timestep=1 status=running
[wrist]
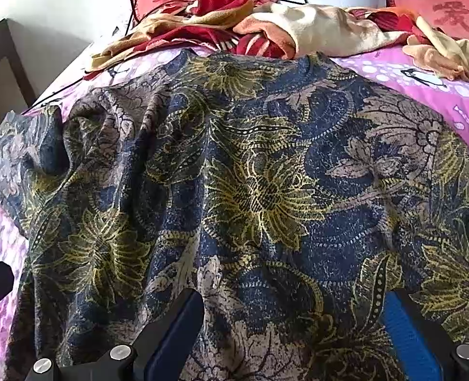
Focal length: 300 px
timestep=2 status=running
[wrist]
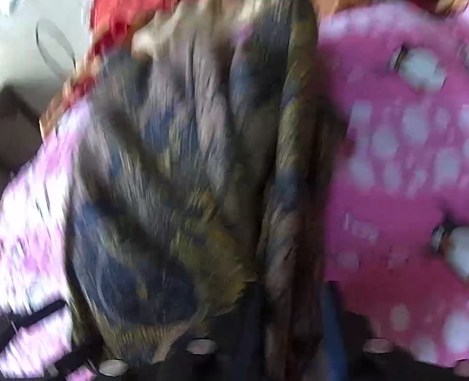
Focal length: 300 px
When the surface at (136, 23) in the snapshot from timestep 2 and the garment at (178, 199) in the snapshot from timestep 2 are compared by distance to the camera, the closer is the garment at (178, 199) in the snapshot from timestep 2.
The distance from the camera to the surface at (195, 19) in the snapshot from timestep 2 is 30.7 centimeters.
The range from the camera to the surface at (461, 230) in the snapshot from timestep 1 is 15.2 centimeters.
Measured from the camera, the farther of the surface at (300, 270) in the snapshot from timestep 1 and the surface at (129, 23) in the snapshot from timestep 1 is the surface at (129, 23) in the snapshot from timestep 1.
